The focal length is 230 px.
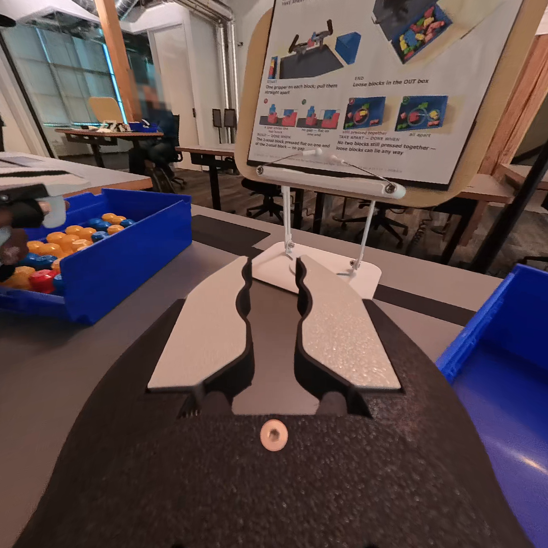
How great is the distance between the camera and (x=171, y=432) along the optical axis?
0.050 metres

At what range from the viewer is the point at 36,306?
27.1 centimetres

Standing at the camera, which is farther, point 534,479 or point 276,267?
point 276,267

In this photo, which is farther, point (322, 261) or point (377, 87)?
point (322, 261)

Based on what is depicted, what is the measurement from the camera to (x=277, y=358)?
0.871 feet

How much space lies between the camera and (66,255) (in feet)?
1.236

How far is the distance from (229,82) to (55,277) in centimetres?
579.9

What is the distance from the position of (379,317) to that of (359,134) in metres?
0.294

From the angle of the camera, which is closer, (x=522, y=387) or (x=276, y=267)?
(x=522, y=387)

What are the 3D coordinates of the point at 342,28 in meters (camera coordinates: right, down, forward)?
(0.086, -0.307, 0.288)

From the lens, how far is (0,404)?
0.705 ft

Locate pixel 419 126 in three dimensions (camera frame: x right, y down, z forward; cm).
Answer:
(16.5, -16.8, 26.2)

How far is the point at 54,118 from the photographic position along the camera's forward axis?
4.877 m

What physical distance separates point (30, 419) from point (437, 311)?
0.486 metres

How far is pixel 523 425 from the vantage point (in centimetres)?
21.0

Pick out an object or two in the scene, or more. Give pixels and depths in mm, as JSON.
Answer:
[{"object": "instruction board", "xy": [370, 89], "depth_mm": 282}, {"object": "black mat", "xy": [225, 234], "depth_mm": 564}, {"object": "white stand", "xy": [365, 280], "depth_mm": 401}]

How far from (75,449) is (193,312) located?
0.151 ft

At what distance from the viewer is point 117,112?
2.613 meters
